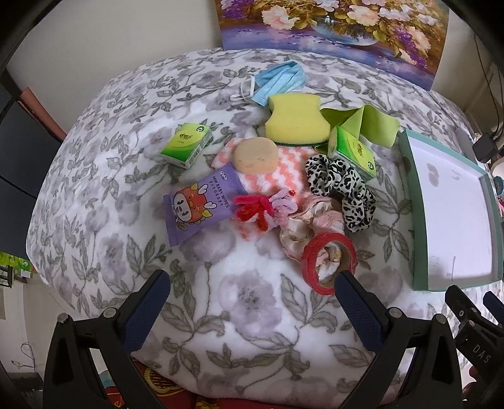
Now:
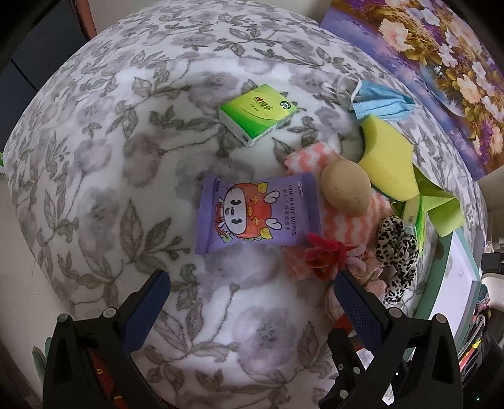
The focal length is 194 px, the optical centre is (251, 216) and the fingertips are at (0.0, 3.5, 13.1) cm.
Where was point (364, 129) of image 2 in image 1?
[271, 109]
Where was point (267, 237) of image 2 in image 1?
[208, 215]
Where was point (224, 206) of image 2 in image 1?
[174, 207]
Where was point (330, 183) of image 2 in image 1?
[235, 160]
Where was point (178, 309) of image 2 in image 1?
[176, 296]
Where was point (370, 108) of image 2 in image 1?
[266, 91]
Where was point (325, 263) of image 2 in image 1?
[252, 214]
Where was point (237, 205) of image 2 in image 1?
[182, 203]
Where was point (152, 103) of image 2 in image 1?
[123, 170]
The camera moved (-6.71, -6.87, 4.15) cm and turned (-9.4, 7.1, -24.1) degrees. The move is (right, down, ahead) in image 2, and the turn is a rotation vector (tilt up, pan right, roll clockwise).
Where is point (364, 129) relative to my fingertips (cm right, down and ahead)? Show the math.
Same point in image 1: (271, 109)
Lens distortion: too large to triangulate
Depth by eye ≈ 18.6 cm
Right of the camera ≈ 13.6 cm
Down from the camera ≈ -10.4 cm
Offset = (right, down, depth) - fingertips = (13.6, -10.4, 18.6) - (0.0, 3.5, 13.1) = (13.6, -13.9, 5.5) cm
Between the fingers? no
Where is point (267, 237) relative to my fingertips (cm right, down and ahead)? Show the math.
Same point in image 1: (208, 215)
Lens distortion: small
Corrected for the turn = (208, 215) rotated by (9.4, -7.1, 24.1) degrees = (193, 159)
Shift in y = 159 - 237 = -78 px
Pixels from centre = 159 - 216 = -57 px
Depth = (focal length * move down - pixels from centre * move ahead) / shift = (194 * (-6.87) - (-57) * 4.15) / (-78) = (-1332.78 - (-236.55)) / (-78) = -1096.23 / (-78) = 14.1 cm
Right of the camera = (x - centre x) * depth / focal length = (267 - 251) * 14.1 / 194 = 1.2 cm
Down from the camera = (y - centre y) * depth / focal length = (237 - 216) * 14.1 / 194 = 1.5 cm
Offset = (right, down, depth) - fingertips = (1.2, 1.5, 14.1) - (0.0, 3.5, 13.1) = (1.2, -2.0, 1.0) cm
Between the fingers? maybe
